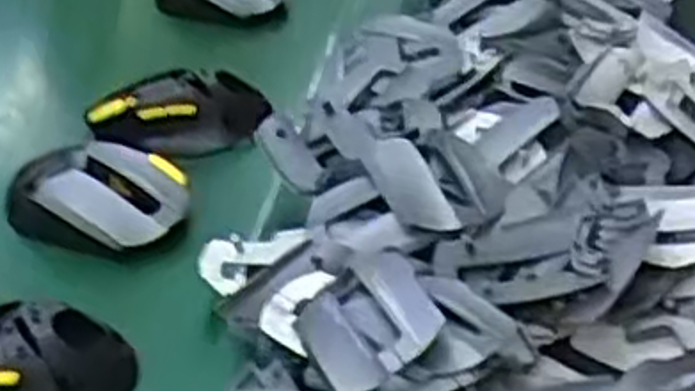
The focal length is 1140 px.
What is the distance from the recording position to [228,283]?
0.565 m

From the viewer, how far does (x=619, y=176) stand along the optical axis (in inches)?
23.38

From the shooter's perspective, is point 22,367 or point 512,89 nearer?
point 22,367

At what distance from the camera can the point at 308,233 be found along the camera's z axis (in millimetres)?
582

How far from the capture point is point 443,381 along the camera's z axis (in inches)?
17.74

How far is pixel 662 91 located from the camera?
0.662 meters

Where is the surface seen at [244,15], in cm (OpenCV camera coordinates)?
(-7.8, -13.6, 85.9)

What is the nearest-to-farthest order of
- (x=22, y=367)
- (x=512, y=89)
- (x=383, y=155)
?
(x=22, y=367), (x=383, y=155), (x=512, y=89)

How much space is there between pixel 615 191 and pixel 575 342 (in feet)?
0.278

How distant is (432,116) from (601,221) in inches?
4.97

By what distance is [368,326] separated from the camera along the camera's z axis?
47.4 centimetres

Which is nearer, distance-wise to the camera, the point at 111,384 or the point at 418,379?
the point at 418,379

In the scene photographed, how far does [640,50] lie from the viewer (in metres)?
0.693

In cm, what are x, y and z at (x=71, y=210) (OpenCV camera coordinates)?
(-14.6, 0.8, 60.6)

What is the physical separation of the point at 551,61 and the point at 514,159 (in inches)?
4.64

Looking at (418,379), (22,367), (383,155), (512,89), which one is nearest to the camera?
(418,379)

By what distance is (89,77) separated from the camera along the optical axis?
141.1 cm

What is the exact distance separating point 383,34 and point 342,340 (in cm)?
32.2

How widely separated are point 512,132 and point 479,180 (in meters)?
0.053

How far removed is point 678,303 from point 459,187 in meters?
0.120

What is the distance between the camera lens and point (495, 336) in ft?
1.544

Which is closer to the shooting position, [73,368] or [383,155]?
[73,368]

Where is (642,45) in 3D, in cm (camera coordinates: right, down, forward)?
(18.4, -9.4, 70.6)
